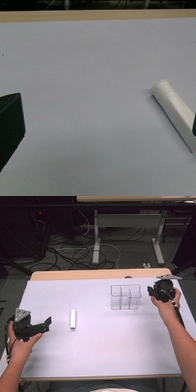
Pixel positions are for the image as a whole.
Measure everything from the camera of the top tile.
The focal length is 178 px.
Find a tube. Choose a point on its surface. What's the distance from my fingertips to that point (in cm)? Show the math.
Where the fingertips would meet: at (113, 101), depth: about 11.2 cm
Tube: at (178, 111), depth: about 20.2 cm
Forward = object depth - fingertip depth = 20.2 - 11.2 = 9.0 cm
Right of the fingertips: about 8.3 cm
Down from the fingertips: about 1.3 cm
Distance = sqrt(forward^2 + right^2 + down^2) = sqrt(9.0^2 + 8.3^2 + 1.3^2) = 12.3 cm
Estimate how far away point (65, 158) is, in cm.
17.5
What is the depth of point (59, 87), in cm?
23.5
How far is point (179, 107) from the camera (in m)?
0.204
